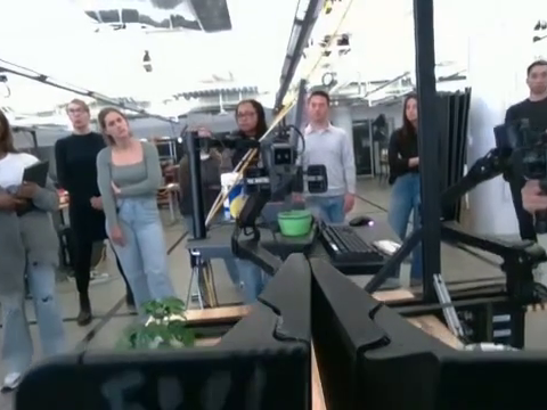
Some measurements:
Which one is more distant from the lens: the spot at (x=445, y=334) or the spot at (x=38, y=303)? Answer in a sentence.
When the spot at (x=445, y=334) and the spot at (x=38, y=303) are compared by camera distance, the farther is the spot at (x=38, y=303).
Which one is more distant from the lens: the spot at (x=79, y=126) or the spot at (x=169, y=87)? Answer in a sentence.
When the spot at (x=79, y=126) and the spot at (x=169, y=87) are compared by camera distance, the farther is the spot at (x=169, y=87).
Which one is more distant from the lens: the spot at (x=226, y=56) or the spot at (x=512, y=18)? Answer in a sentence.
When the spot at (x=226, y=56) and the spot at (x=512, y=18) are compared by camera distance, the farther is the spot at (x=226, y=56).
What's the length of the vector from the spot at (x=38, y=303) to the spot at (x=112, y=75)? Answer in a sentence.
The real-world distance between the spot at (x=38, y=303) and the spot at (x=112, y=75) is approximately 2.69m.
